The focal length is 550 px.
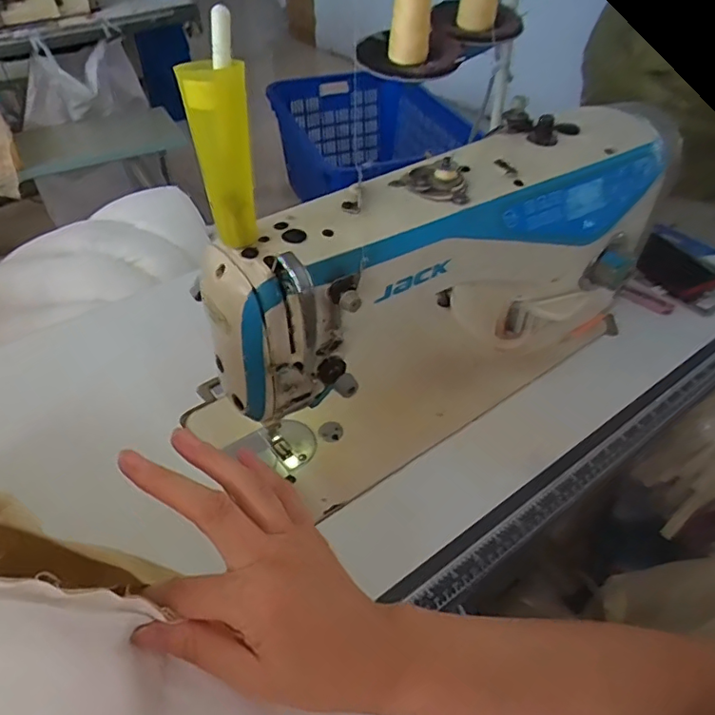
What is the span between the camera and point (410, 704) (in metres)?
0.27

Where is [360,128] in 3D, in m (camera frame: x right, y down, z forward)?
(0.015, -1.052, 2.548)

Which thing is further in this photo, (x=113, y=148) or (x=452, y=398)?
(x=113, y=148)

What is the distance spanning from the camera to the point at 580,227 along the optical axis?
1.613 feet

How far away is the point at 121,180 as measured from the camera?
6.793 feet

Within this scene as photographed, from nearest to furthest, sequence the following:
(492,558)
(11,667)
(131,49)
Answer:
(11,667) < (492,558) < (131,49)

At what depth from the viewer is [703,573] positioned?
68.0cm

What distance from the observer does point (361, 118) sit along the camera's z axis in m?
2.46

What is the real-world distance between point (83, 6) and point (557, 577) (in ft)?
6.33

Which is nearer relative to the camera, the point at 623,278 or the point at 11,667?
the point at 11,667

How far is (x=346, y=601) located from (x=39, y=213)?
6.637 feet

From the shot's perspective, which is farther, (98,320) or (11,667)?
(98,320)

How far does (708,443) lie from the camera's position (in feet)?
2.38

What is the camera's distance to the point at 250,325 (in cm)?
38.4

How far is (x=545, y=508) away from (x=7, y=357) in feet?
2.23

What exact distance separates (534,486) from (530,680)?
248mm

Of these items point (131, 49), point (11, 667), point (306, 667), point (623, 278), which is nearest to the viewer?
point (11, 667)

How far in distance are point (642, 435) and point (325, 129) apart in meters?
1.99

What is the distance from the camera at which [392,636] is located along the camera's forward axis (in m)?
0.28

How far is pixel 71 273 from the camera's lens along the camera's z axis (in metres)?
0.80

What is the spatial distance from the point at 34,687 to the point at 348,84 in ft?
7.42

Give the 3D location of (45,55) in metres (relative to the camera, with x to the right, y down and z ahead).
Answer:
(-0.851, -0.822, 1.509)

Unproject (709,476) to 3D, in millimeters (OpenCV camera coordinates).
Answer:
(449, 152, 705)
